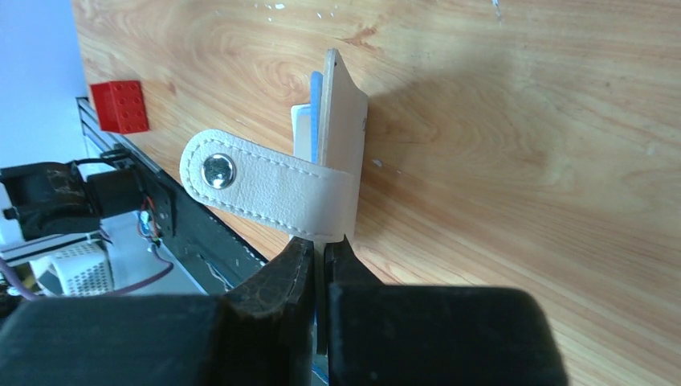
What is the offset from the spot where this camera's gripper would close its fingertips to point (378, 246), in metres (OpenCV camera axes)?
(0.033, 0.018, 0.074)

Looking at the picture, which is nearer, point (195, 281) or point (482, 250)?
point (482, 250)

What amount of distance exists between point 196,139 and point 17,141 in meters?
0.748

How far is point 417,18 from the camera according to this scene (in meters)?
0.168

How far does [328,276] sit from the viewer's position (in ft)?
0.308

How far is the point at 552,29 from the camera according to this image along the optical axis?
133 millimetres

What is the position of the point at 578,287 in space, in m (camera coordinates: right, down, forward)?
(0.106, 0.042, 0.149)

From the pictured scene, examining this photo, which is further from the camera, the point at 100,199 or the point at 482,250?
the point at 100,199

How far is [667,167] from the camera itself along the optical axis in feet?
0.395

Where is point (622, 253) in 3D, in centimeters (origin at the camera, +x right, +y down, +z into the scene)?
(11.3, 2.5, 13.5)

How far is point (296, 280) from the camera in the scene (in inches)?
3.49

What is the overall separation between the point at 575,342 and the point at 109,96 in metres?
0.539

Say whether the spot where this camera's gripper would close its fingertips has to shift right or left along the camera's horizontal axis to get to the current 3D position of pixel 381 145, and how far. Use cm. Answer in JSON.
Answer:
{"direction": "right", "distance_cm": 3.2}

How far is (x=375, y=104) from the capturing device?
0.646 feet

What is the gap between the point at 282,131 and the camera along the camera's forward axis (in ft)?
0.857

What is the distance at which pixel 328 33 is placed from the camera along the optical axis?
0.207 metres

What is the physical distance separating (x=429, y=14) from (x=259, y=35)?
136mm

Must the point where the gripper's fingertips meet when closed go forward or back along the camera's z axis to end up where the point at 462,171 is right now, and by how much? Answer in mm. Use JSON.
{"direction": "forward", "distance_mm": 23}

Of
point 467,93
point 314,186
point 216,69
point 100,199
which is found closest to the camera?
point 314,186

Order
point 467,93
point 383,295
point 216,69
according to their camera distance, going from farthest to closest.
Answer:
point 216,69
point 467,93
point 383,295

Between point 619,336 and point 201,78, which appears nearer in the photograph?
point 619,336

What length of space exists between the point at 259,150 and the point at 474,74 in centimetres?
11.2

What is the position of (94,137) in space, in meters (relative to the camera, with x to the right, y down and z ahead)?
(-0.457, -0.101, 0.643)

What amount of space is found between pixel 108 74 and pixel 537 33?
56.5 cm

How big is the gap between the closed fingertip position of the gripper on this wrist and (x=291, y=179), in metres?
0.057

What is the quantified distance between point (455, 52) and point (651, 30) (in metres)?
0.068

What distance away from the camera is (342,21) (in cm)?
19.8
